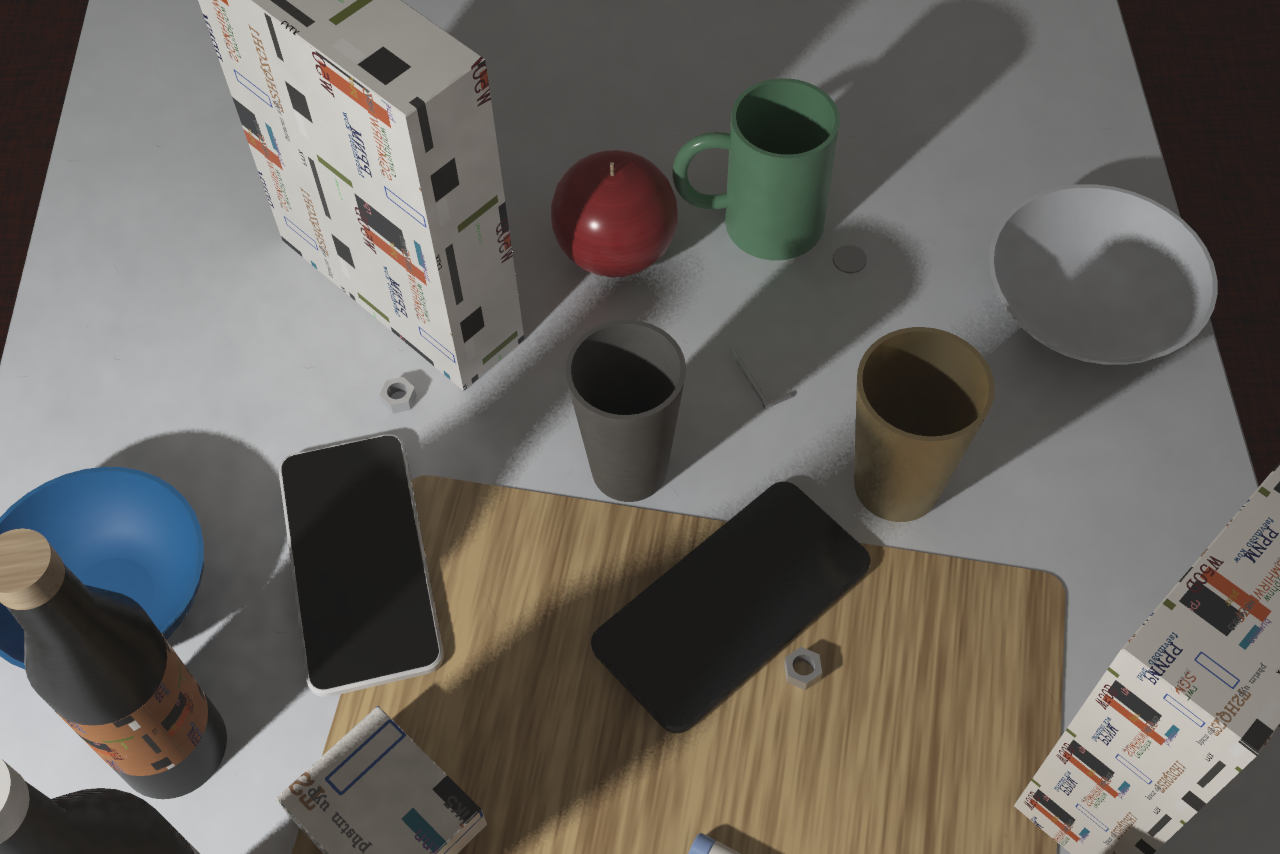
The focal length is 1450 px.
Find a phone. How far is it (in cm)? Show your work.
Location: (358, 566)
Edges: (293, 577), (424, 552)
Size in pixels = √((424 − 293)² + (577 − 552)²) = 133 px
Physical size ≈ 7.8 cm
Depth = focal length × physical size ÷ size in pixels = 1450 × 7.8 ÷ 133 = 85.0 cm
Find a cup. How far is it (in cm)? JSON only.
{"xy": [627, 385], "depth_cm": 85.9}
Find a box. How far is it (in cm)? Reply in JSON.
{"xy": [381, 797], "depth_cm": 75.7}
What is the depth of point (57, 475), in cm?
89.6
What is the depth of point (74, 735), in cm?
80.8
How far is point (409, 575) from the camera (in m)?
0.846
